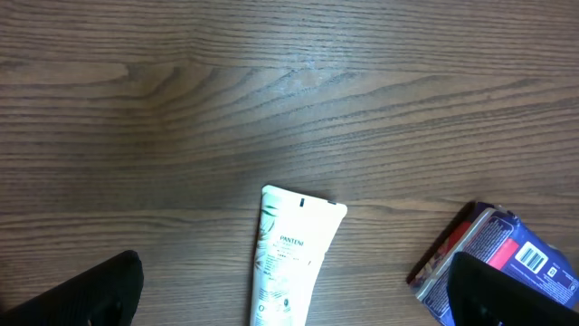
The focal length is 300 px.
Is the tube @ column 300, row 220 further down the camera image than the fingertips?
no

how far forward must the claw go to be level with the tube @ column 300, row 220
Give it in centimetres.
14.0 cm

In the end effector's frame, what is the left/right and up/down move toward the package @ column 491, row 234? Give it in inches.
right: 7.2 in, down: 4.0 in

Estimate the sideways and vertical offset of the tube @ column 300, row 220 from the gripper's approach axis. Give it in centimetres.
right: 0.9 cm, down: 8.7 cm

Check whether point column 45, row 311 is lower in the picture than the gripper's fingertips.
yes

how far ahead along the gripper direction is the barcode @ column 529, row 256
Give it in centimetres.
12.8 cm

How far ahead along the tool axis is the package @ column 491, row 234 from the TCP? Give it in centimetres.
13.9 cm

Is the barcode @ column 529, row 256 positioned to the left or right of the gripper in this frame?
right

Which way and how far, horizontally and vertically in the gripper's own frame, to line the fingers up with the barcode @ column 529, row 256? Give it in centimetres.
right: 21.5 cm, down: 11.7 cm

